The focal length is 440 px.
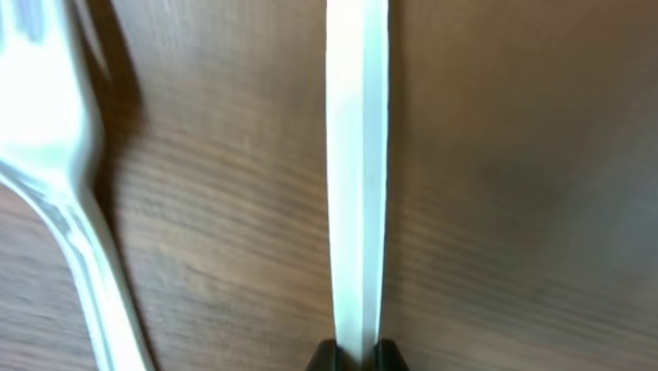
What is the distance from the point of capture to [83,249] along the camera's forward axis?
100 mm

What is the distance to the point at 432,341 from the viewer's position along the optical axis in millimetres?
107

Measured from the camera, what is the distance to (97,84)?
0.093 metres

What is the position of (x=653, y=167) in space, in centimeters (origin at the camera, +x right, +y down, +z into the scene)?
(7.4, -0.4, 9.4)

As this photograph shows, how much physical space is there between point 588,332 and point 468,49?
0.253 ft

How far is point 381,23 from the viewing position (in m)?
0.087

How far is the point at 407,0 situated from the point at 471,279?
0.063m

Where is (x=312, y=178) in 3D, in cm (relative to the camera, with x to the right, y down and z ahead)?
(-0.3, -0.1, 9.7)

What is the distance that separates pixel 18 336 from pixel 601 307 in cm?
14.3

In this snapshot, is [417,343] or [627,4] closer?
[627,4]

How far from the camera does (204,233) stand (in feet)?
0.330

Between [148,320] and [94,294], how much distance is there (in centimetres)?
1.3

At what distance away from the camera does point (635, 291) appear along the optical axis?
0.336 feet

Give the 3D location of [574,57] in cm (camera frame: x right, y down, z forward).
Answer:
(5.1, -2.6, 8.8)

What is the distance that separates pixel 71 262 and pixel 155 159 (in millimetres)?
32

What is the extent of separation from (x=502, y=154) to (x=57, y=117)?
8.7 centimetres

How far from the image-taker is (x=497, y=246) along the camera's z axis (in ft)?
0.328

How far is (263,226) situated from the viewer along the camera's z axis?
10.0 centimetres

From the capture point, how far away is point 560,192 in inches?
3.78

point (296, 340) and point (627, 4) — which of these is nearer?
point (627, 4)
